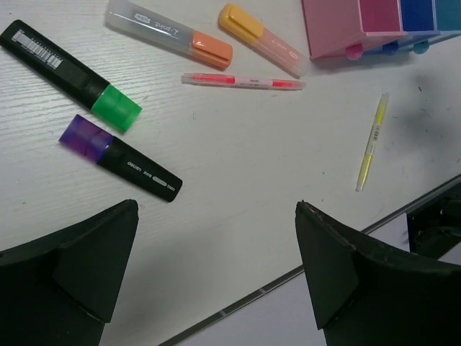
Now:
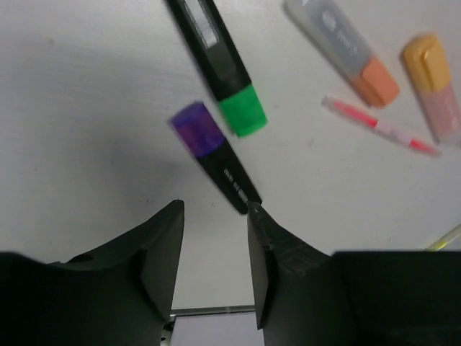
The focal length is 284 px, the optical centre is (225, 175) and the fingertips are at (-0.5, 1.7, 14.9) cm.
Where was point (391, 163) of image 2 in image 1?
[271, 105]
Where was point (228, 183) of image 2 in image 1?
[139, 174]
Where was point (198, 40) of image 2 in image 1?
[44, 65]
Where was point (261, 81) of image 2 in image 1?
[120, 83]
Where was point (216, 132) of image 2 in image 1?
[102, 134]
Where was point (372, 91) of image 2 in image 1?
[211, 55]
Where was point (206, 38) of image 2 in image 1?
[51, 62]
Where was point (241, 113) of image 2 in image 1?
[114, 110]
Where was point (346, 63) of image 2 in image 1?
[176, 44]
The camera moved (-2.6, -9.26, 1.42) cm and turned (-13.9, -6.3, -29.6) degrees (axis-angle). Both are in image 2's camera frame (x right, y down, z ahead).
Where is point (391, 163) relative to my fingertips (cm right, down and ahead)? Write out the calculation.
In image 1: (271, 105)
Lens distortion: small
With the camera's turn undone = (271, 105) rotated by (13.9, 6.3, 29.6) degrees = (359, 71)
Shift in y = 71 - 163 = -92 px
Pixels from centre = 71 - 175 = -104 px
Depth = (focal length * move down - pixels from centre * move ahead) / shift = (284 * (-9.26) - (-104) * 1.42) / (-92) = (-2629.84 - (-147.68)) / (-92) = -2482.16 / (-92) = 27.0 cm
Right of the camera ≈ 16.0 cm
Down from the camera ≈ -1.2 cm
From the fingertips = (right, down, depth) - fingertips = (16.0, -1.2, 27.0) - (-0.5, 1.7, 14.9) = (16.5, -2.9, 12.1) cm
Between the fingers? no
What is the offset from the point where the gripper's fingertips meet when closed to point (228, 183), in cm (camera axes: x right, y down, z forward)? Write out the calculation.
In image 1: (139, 174)
Lens distortion: small
With the camera's turn undone = (139, 174) rotated by (13.9, 6.3, 29.6) degrees = (197, 72)
Shift in y = 72 - 183 = -111 px
Pixels from centre = 72 - 175 = -103 px
Depth = (focal length * move down - pixels from centre * move ahead) / shift = (284 * (-9.26) - (-103) * 1.42) / (-111) = (-2629.84 - (-146.26)) / (-111) = -2483.58 / (-111) = 22.4 cm
Right of the camera = (x - centre x) * depth / focal length = (228 - 225) * 22.4 / 284 = 0.2 cm
Down from the camera = (y - centre y) * depth / focal length = (183 - 175) * 22.4 / 284 = 0.6 cm
From the fingertips = (right, down, depth) - fingertips = (0.2, 0.6, 22.4) - (-0.5, 1.7, 14.9) = (0.7, -1.1, 7.5) cm
Between the fingers? no
